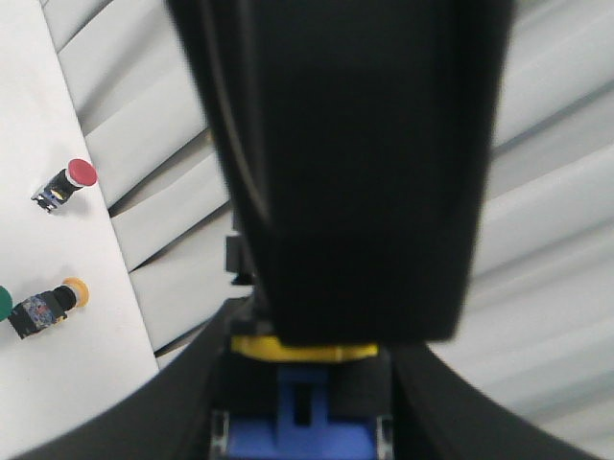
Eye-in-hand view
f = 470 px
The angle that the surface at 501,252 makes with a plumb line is 1 deg.
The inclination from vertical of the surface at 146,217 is 10 deg.
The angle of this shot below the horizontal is 20 deg.
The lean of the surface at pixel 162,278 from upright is 5 deg.
